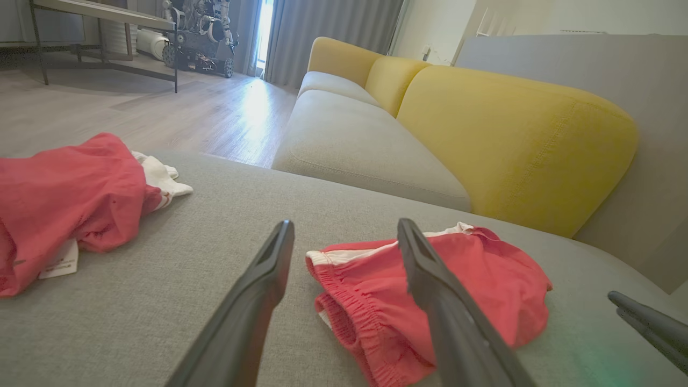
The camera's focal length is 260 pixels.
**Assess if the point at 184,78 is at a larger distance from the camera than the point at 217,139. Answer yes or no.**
yes

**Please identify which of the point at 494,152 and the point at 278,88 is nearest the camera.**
point at 494,152

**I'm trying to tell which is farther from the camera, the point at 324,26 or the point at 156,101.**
point at 324,26

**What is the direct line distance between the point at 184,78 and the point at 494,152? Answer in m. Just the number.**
2.62

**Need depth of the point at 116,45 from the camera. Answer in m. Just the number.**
2.34

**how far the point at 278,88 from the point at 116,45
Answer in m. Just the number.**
1.55

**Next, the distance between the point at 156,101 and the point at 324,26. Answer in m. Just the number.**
2.36

